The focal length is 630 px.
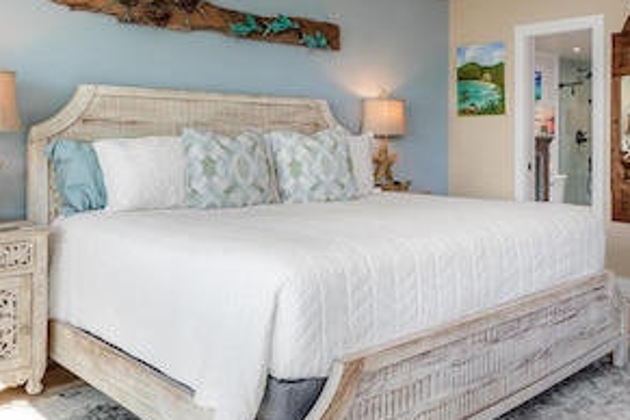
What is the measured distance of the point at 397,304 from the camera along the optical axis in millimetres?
2091

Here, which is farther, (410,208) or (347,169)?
(347,169)

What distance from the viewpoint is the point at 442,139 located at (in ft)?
18.2

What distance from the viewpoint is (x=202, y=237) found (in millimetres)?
2452

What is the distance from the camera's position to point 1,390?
3.19 m

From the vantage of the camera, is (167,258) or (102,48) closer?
(167,258)

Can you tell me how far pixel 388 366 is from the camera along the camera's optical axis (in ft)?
6.63

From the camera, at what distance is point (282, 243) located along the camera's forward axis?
219 cm

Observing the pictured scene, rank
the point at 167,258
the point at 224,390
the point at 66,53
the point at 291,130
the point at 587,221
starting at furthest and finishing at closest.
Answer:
the point at 291,130
the point at 66,53
the point at 587,221
the point at 167,258
the point at 224,390

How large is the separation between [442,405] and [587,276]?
1119 millimetres

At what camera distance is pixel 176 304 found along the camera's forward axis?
2232mm

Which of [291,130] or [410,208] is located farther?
[291,130]

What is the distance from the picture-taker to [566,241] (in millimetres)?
2738

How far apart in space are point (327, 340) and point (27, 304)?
175cm

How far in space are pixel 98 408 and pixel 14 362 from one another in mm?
426

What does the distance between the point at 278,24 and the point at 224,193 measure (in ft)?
4.79

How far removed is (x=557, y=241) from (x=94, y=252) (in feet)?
6.52

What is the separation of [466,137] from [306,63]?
174 centimetres

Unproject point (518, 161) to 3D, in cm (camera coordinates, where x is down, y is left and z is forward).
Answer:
(-41, -174, 507)

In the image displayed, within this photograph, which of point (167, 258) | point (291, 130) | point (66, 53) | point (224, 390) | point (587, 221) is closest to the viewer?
point (224, 390)

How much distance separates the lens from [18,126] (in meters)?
3.10

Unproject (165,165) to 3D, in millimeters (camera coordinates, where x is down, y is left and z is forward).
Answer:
(-248, 737, 3440)

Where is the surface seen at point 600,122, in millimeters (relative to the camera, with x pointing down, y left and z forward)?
(-661, -2175, 4410)
